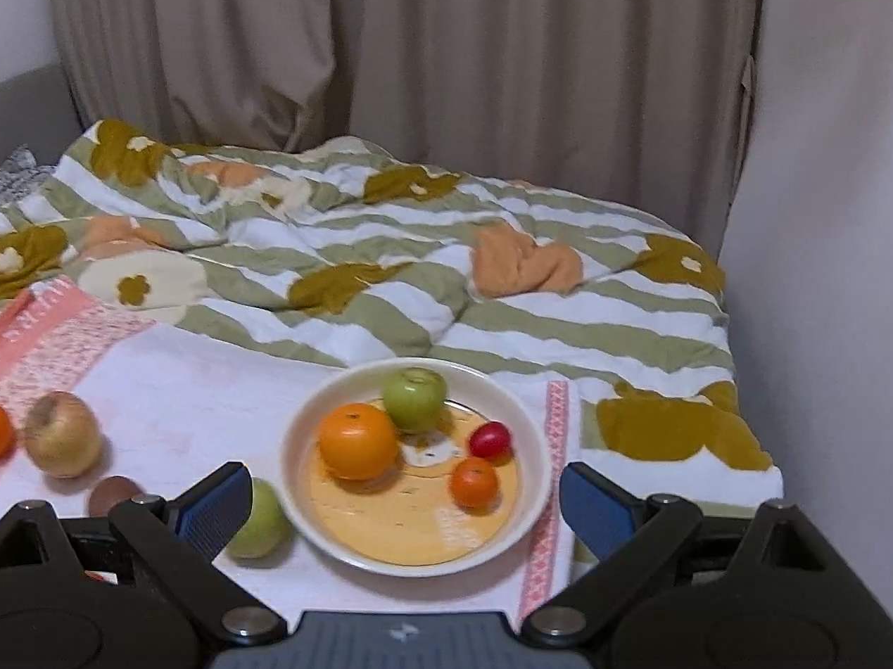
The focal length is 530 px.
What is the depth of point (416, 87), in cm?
136.3
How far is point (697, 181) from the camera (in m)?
1.240
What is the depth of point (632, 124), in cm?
125.0
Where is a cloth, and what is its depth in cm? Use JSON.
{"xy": [183, 397], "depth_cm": 45.6}
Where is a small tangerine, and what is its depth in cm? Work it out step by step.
Position in the image: (472, 482)
Edge pixels: (463, 510), (485, 460)
Size in pixels = √((485 − 463)² + (510 − 460)²) = 55 px
Physical size ≈ 3.9 cm
Distance = focal length × physical size ÷ size in pixels = 530 × 3.9 ÷ 55 = 37.6 cm
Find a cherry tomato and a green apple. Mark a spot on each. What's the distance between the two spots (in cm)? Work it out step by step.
Cherry tomato: at (490, 440), depth ≈ 39.1 cm
Green apple: at (414, 397), depth ≈ 39.7 cm
Offset in the image plane ≈ 6.6 cm
Depth offset = 39.7 − 39.1 = 0.6 cm
Distance = √(offset in the image plane² + depth offset²) = √(6.6² + 0.6²) = 6.6 cm
